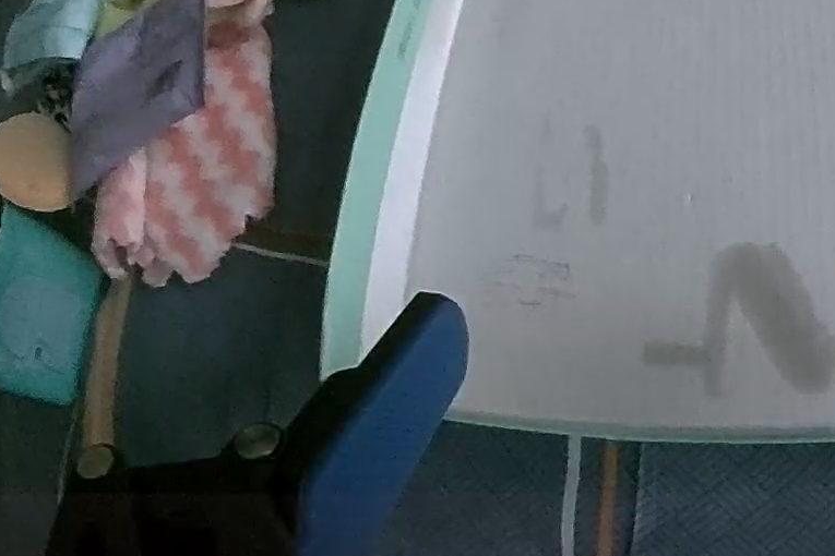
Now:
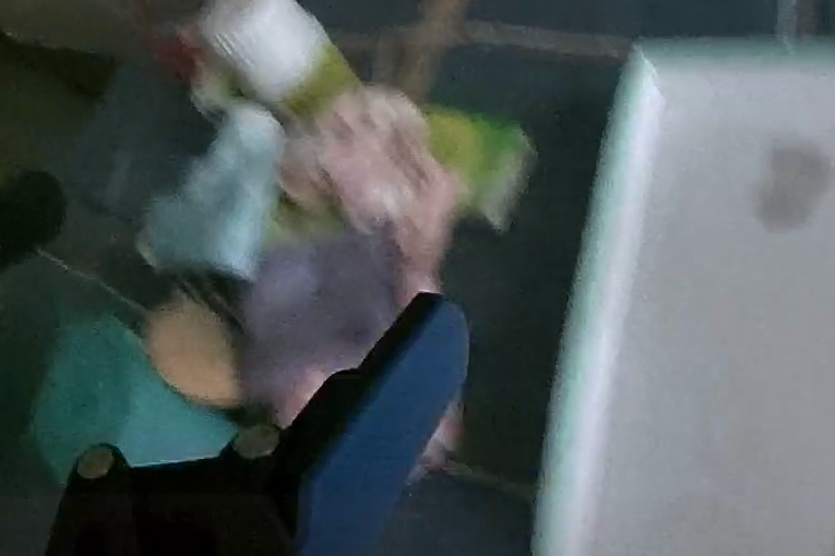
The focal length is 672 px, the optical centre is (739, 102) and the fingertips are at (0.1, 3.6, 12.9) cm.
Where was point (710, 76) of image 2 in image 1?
out of view
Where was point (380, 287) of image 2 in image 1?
[186, 28]
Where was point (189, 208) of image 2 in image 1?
[34, 15]
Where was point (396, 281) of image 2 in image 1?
[214, 32]
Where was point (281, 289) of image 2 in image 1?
[103, 62]
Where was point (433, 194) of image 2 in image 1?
out of view
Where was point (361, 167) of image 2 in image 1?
out of view
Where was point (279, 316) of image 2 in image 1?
[98, 89]
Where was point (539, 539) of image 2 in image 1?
[336, 312]
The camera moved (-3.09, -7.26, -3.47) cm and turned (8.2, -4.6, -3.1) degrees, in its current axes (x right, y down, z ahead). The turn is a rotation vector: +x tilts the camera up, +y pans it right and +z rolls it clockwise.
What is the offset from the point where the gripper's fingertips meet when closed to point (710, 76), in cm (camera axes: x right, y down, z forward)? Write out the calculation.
Match in image 1: out of view, so can't triangulate
Depth: about 29.9 cm
Right of the camera = (x - centre x) * depth / focal length = (710 - 739) * 29.9 / 672 = -1.3 cm
Down from the camera = (y - centre y) * depth / focal length = (76 - 102) * 29.9 / 672 = -1.2 cm
From the fingertips = (right, down, depth) - fingertips = (-1.3, -1.2, 29.9) - (0.1, 3.6, 12.9) = (-1.4, -4.8, 17.0) cm
Between the fingers? no
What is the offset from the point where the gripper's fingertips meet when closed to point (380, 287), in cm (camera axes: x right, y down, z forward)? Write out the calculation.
Match in image 1: (186, 28)
Lens distortion: too large to triangulate
Depth: about 20.5 cm
Right of the camera: about -12.6 cm
Down from the camera: about 6.5 cm
From the fingertips = (right, down, depth) - fingertips = (-12.6, 6.5, 20.5) - (0.1, 3.6, 12.9) = (-12.7, 2.9, 7.6) cm
Between the fingers? no
